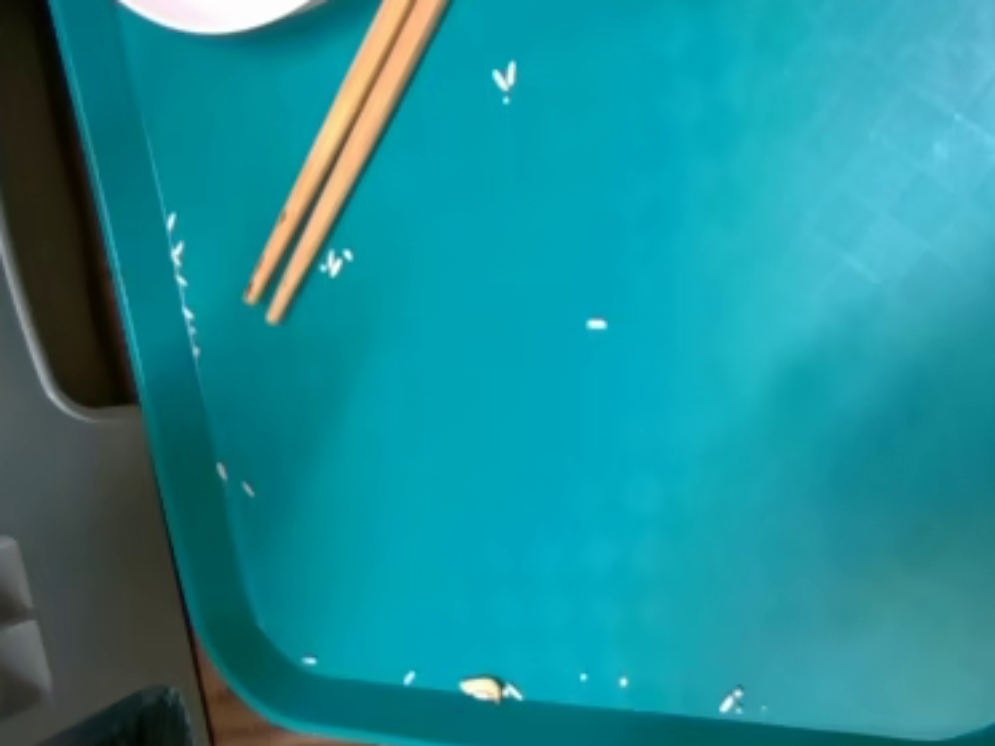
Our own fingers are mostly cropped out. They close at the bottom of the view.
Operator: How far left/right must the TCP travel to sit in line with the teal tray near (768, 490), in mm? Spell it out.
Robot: right forty-one millimetres
